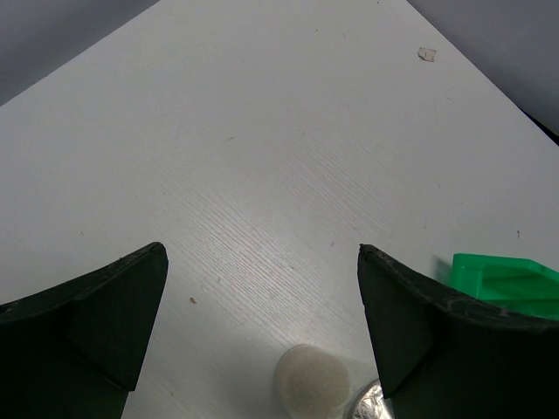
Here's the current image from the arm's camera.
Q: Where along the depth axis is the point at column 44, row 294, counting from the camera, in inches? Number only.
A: 3.5
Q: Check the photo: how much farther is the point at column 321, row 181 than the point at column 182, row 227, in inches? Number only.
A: 2.0
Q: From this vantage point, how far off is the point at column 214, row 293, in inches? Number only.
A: 12.7
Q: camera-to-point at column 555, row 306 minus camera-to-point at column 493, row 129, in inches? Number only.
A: -3.2
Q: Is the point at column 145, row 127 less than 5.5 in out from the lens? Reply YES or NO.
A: NO
